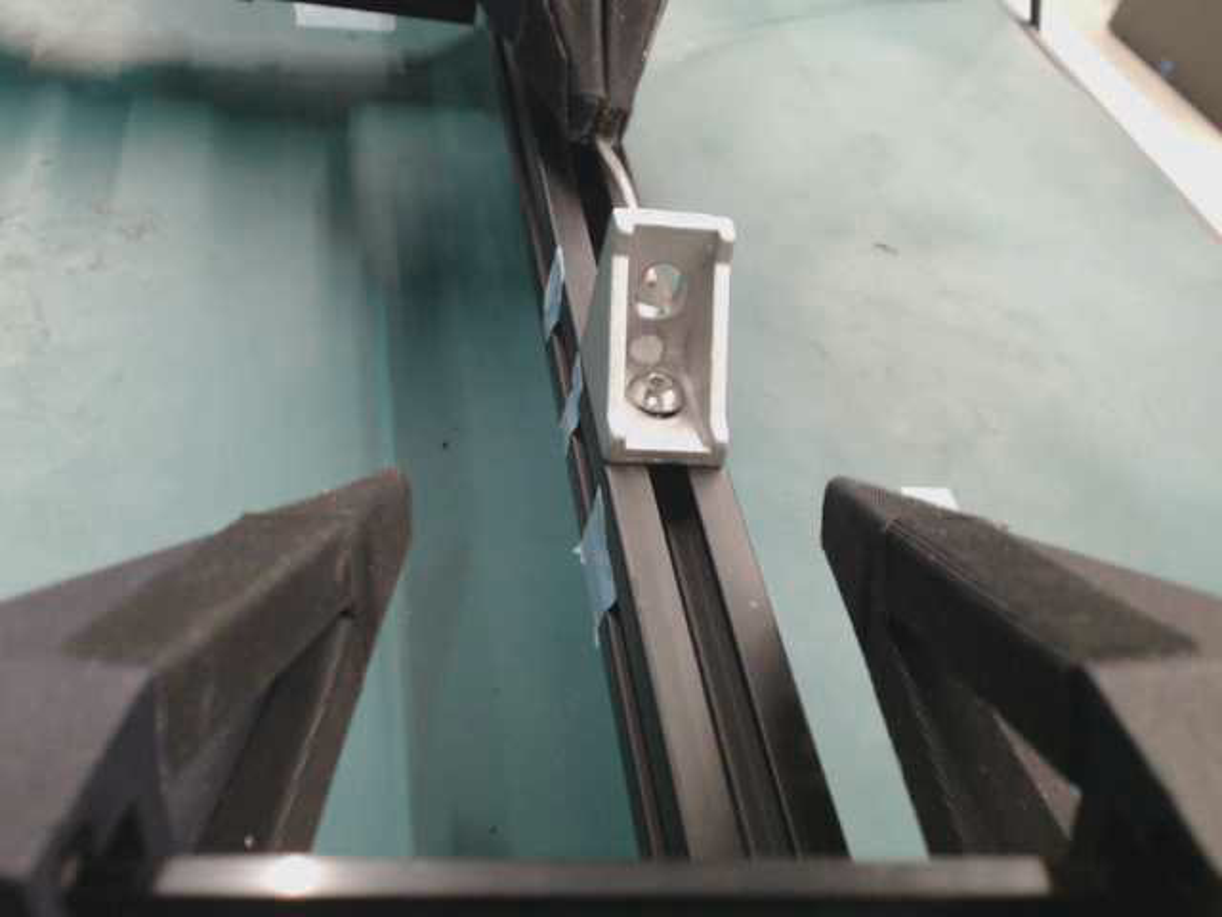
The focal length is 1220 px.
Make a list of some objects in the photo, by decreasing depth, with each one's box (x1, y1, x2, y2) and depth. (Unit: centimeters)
1. blue tape piece: [542, 246, 565, 340], 22.7 cm
2. blue tape piece: [559, 355, 584, 453], 21.0 cm
3. silver metal corner bracket: [580, 208, 735, 466], 19.8 cm
4. metal screw: [628, 371, 684, 416], 19.2 cm
5. blue tape piece: [575, 487, 617, 646], 18.8 cm
6. black aluminum extrusion bar: [498, 44, 844, 860], 14.9 cm

